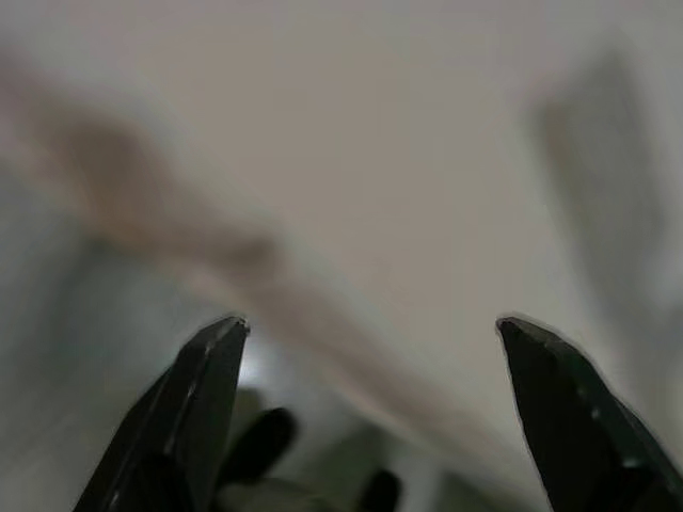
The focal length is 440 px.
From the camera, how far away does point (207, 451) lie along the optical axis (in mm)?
81

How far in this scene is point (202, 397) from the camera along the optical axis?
0.262ft

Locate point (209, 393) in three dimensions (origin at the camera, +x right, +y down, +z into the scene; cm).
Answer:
(-2.6, 2.7, 8.4)

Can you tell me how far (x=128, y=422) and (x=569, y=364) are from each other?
0.253ft

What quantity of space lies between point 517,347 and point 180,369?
74 mm

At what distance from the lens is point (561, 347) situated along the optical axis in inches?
3.37

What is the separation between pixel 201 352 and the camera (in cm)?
8.2

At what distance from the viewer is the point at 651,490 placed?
6.5 cm

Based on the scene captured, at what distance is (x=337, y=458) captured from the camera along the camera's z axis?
26.39 inches

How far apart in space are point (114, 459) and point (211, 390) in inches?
0.90

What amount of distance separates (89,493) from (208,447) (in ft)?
0.072

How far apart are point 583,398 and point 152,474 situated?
2.83 inches

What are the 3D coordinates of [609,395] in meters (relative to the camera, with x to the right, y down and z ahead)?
(0.046, 0.024, 0.075)

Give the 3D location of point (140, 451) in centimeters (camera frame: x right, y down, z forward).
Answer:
(-3.1, 3.0, 6.5)

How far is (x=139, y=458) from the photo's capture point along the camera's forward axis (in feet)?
0.214

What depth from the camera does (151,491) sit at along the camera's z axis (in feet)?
0.221

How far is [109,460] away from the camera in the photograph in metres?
0.065

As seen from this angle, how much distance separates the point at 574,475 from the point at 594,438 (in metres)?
0.010
